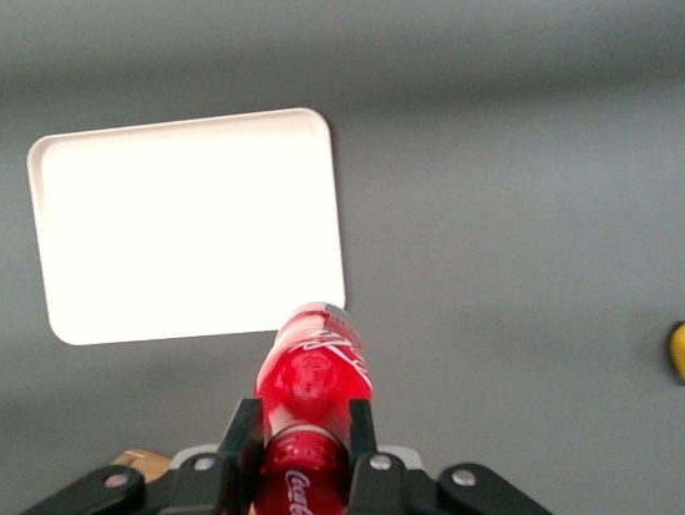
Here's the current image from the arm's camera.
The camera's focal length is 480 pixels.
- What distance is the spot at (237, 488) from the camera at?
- Around 118 millimetres.
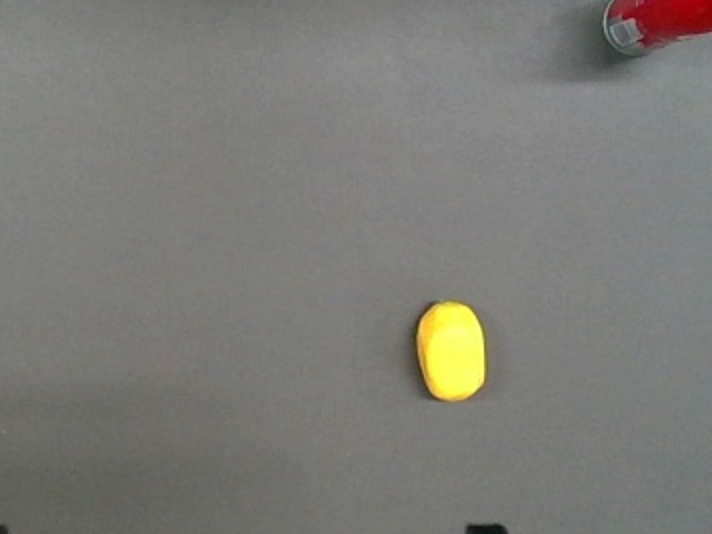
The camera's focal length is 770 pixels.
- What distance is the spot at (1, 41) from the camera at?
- Around 586 millimetres.
